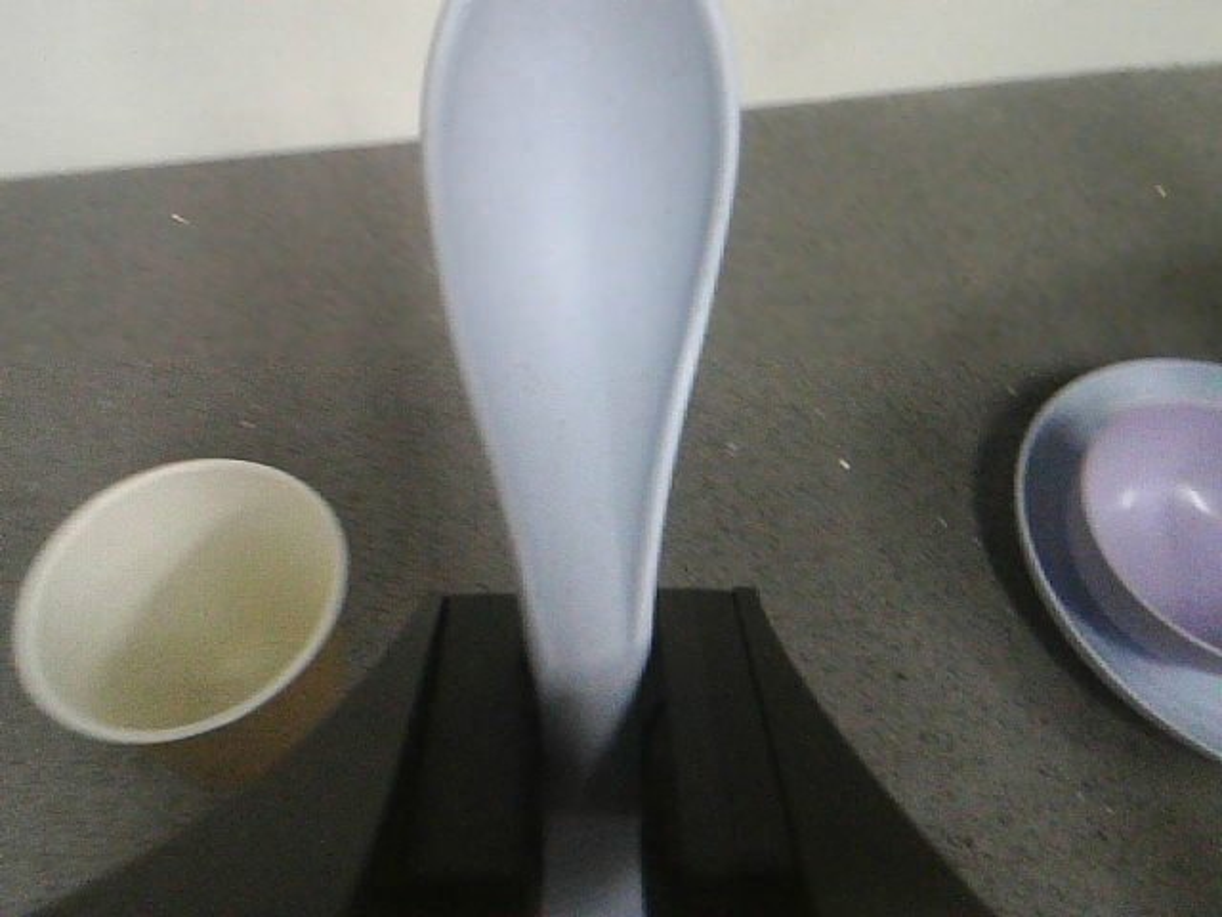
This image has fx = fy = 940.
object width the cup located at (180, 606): 9.4 centimeters
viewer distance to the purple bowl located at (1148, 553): 44.4 centimeters
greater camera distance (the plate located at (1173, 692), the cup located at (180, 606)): The plate
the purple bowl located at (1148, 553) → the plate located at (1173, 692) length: 6.5 centimeters
